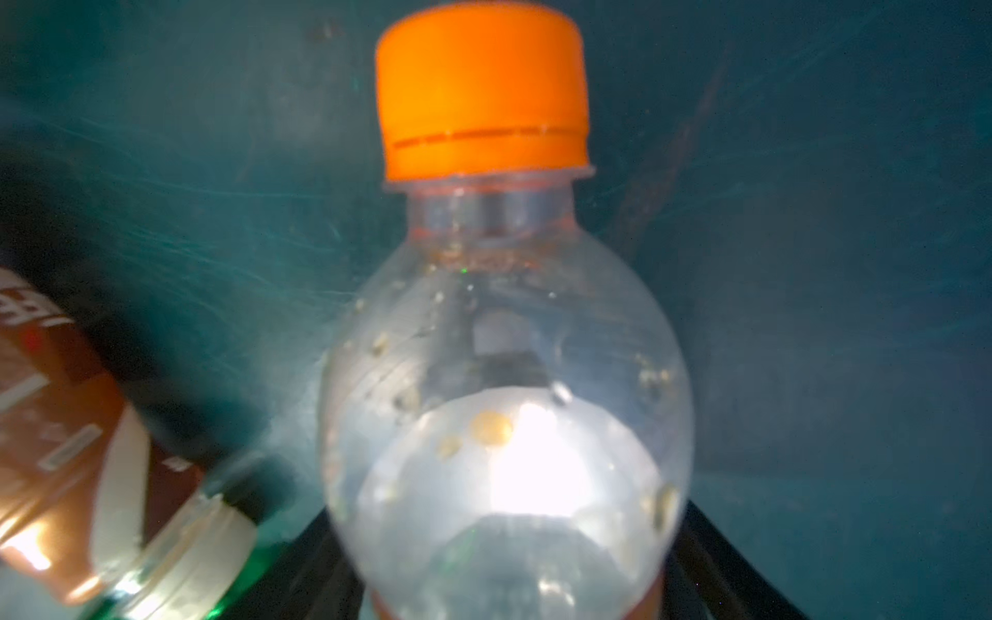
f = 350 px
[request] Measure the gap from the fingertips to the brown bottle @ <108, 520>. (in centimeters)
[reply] Looks like 10.6 cm.
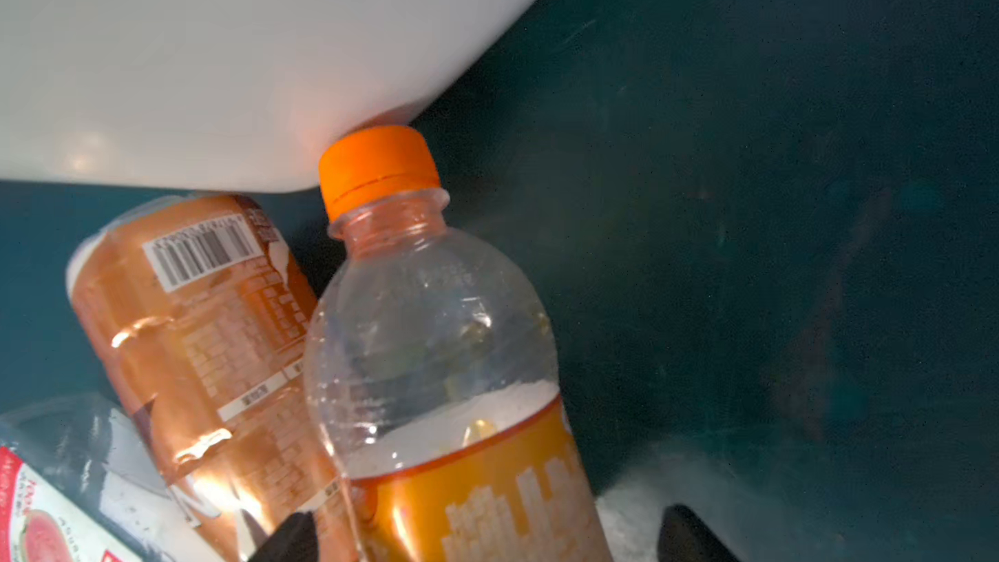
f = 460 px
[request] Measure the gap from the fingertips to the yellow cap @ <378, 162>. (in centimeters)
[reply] Looks like 7.9 cm.
